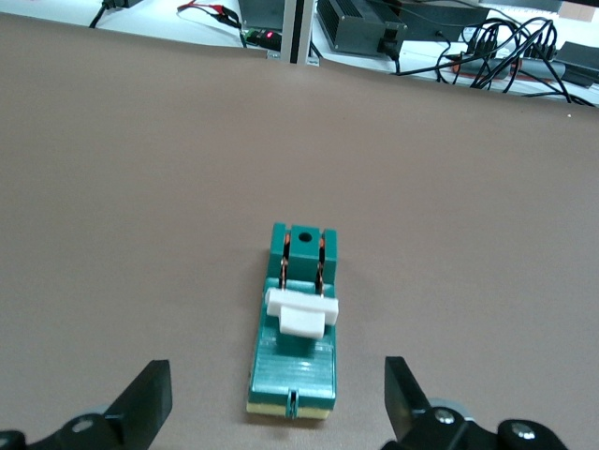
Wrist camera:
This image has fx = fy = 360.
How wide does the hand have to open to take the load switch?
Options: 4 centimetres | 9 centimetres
4 centimetres

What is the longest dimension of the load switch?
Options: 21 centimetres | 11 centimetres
11 centimetres

